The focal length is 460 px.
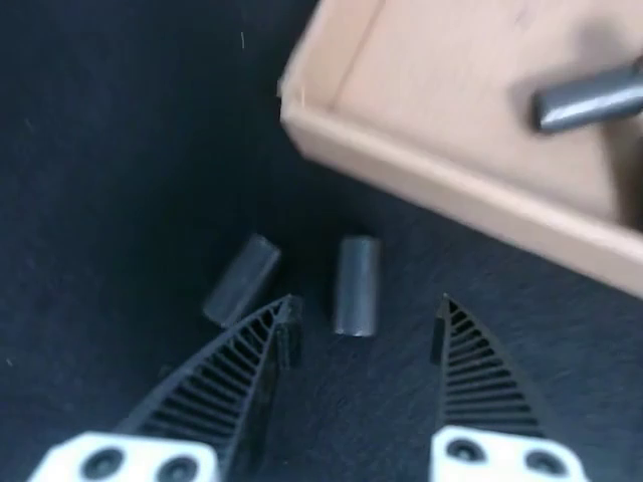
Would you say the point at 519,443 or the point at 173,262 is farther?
the point at 173,262

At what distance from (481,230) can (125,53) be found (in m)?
0.181

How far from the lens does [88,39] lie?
0.734 ft

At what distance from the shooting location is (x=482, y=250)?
0.555ft

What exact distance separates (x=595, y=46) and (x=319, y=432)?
0.184 m

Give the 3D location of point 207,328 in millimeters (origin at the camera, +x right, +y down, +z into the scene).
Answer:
(-46, 39, 190)

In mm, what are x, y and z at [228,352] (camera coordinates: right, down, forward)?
(-20, 27, 104)

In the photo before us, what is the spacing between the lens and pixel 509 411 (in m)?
0.087

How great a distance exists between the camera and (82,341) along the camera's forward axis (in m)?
0.197

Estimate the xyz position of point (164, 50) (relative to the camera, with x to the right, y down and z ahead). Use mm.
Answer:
(-72, -88, 217)

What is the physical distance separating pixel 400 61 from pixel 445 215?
0.071 meters

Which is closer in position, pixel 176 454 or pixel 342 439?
pixel 176 454

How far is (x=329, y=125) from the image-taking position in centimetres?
15.6

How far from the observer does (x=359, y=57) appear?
0.655ft

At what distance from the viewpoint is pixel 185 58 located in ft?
0.710

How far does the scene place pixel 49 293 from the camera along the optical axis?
20.4 cm

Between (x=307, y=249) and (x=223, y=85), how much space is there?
8.8 centimetres

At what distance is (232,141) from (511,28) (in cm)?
12.6

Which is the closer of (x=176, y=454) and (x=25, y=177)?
(x=176, y=454)

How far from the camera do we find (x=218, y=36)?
0.708 feet

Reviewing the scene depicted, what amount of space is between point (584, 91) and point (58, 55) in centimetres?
23.3
